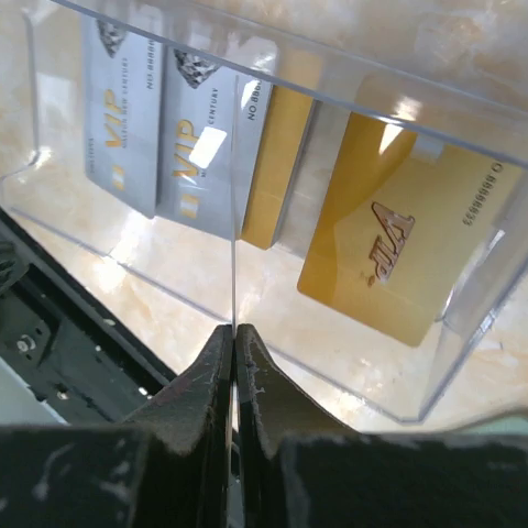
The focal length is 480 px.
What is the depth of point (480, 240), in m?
0.155
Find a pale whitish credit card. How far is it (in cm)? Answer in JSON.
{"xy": [123, 65], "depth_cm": 19.3}
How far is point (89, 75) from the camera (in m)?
0.212
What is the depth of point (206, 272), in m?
0.261
